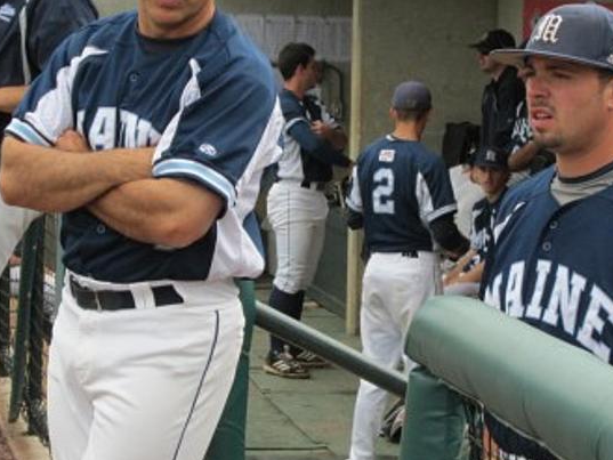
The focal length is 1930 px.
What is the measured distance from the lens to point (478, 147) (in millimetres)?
10449

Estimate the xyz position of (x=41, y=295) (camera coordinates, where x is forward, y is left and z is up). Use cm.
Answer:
(574, 79, -19)

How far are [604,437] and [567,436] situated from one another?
10 cm

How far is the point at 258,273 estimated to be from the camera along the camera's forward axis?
3.30 m

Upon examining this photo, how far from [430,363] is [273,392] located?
276 inches

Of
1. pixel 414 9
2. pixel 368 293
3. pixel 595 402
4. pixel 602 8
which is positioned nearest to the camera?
pixel 595 402

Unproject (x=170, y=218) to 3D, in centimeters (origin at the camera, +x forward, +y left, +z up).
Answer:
(306, 22, 2)

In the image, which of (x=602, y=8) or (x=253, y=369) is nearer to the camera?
(x=602, y=8)

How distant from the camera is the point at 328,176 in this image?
10.9 metres

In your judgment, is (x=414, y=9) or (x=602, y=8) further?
(x=414, y=9)

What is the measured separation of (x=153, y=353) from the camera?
315 centimetres

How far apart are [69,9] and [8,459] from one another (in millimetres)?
1382

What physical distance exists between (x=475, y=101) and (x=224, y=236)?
8858 millimetres

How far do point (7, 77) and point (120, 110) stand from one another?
1.88 meters

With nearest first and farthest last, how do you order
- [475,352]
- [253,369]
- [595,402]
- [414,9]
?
1. [595,402]
2. [475,352]
3. [253,369]
4. [414,9]

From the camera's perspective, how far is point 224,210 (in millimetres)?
3125

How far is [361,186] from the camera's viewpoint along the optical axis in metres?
8.30

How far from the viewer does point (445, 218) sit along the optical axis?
8.11m

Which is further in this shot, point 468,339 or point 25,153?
point 25,153

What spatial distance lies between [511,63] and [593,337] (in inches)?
27.9

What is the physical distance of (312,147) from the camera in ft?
34.7

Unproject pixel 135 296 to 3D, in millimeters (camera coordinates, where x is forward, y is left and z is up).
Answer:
(3187, 283, -110)

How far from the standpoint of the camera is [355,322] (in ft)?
38.3
